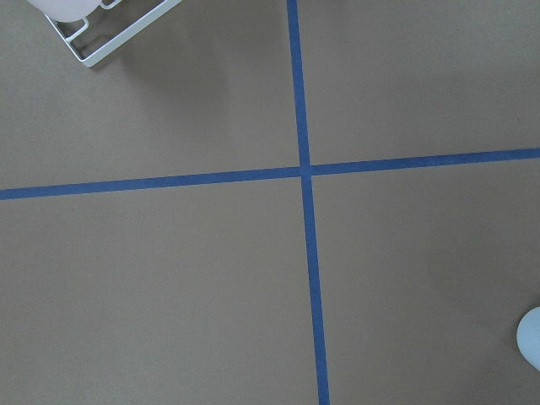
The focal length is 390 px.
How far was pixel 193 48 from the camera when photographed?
38.5cm

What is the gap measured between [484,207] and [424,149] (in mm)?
78

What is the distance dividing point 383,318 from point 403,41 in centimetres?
26.5

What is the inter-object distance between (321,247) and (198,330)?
14.1 cm

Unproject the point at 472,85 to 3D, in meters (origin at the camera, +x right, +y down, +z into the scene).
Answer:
(0.194, -0.114, 0.374)

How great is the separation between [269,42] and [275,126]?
0.271 ft

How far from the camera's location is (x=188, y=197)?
1.242ft

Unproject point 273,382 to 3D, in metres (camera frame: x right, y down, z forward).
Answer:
(0.003, 0.167, 0.368)

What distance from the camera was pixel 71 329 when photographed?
0.377m

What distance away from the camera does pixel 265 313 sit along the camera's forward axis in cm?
37.1

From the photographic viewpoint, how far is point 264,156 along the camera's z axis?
378mm

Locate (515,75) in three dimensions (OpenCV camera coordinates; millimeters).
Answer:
(234, -124, 374)

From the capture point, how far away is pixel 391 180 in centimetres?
37.2

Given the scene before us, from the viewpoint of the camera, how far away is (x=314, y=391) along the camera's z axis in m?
0.366

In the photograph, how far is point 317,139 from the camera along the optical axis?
14.83 inches

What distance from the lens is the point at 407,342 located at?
0.365 metres

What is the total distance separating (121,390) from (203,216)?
0.183 m

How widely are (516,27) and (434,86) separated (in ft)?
0.326
